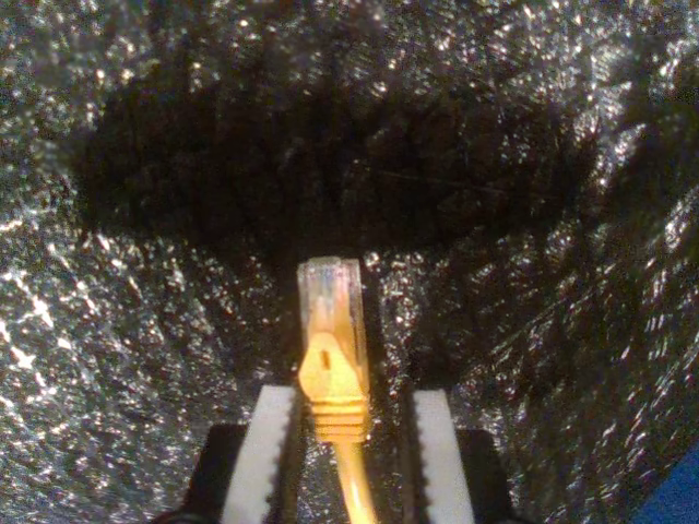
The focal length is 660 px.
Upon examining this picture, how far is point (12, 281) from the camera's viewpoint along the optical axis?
125 mm

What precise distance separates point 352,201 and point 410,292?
2.4 centimetres

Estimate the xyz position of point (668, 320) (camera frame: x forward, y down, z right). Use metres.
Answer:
(0.151, 0.014, 0.070)

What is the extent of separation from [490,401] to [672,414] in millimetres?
49

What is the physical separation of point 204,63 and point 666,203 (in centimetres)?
9.4

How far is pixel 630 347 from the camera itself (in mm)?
153

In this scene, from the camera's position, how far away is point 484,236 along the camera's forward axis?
0.439 feet

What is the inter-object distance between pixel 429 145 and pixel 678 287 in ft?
0.22

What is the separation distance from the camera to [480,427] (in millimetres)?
157

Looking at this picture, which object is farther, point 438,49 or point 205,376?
point 205,376

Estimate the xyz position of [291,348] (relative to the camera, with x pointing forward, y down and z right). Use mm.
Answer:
(141, 19, -14)

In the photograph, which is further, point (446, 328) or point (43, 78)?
point (446, 328)

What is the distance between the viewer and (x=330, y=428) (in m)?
0.14

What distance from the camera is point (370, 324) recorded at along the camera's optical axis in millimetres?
140

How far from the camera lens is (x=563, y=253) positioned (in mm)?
138

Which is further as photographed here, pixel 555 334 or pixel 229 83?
pixel 555 334

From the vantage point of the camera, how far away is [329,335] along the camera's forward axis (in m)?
0.13
